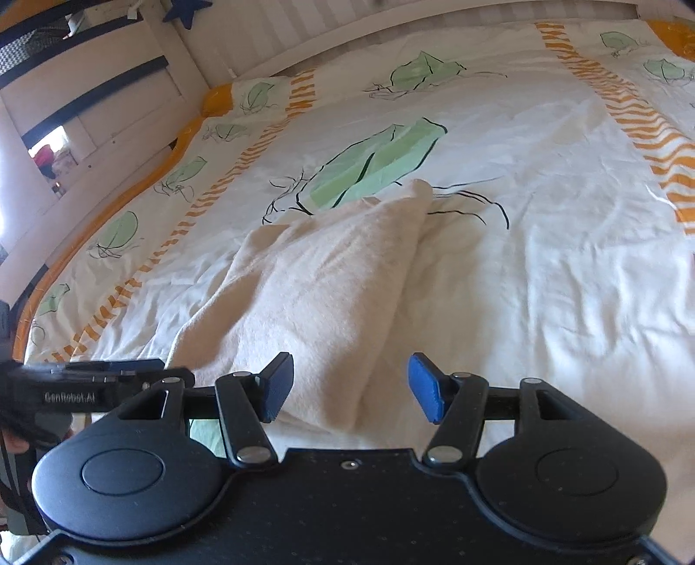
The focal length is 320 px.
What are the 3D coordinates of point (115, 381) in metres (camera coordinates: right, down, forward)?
(-0.130, 0.053, 0.138)

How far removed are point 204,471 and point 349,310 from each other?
0.148 metres

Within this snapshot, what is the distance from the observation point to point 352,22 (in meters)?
0.827

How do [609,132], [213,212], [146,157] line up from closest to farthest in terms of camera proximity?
[609,132] → [213,212] → [146,157]

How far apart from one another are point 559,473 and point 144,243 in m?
0.770

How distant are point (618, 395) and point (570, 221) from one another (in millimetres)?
149

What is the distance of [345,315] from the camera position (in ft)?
0.624

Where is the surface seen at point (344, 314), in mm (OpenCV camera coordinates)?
(-4, 17, 191)

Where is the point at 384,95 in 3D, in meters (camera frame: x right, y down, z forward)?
(0.083, -0.473, 0.708)

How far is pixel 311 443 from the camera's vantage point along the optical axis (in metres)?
0.162

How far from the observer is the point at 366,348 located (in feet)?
0.584

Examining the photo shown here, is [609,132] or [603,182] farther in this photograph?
[609,132]

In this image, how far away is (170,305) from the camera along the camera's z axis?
388mm

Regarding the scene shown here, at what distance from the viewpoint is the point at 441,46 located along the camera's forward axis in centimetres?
72.7

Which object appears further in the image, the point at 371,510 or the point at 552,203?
the point at 552,203

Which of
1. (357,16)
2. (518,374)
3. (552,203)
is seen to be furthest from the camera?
(357,16)

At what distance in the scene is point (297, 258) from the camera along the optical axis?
0.813 feet

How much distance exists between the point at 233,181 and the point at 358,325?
1.998 feet

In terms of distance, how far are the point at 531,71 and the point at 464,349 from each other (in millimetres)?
672

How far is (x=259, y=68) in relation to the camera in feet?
3.326

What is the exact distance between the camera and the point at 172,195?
717 millimetres

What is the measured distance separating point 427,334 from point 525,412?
12.7 cm

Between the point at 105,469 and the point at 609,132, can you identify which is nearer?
the point at 105,469
